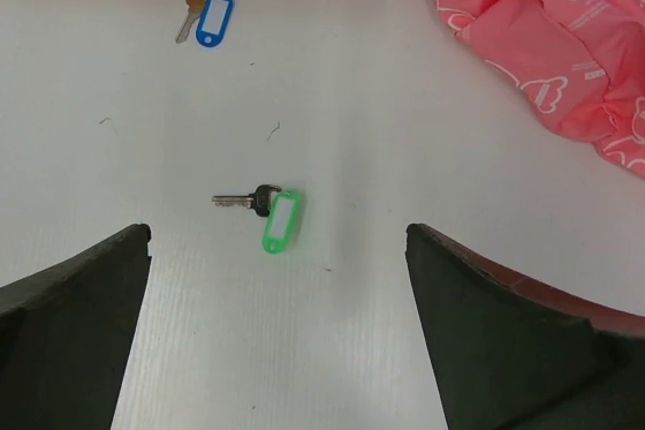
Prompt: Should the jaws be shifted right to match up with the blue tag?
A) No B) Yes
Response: A)

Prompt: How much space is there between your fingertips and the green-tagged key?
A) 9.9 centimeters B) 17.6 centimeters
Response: B)

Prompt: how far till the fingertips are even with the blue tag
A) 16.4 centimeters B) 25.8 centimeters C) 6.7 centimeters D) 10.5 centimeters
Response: B)

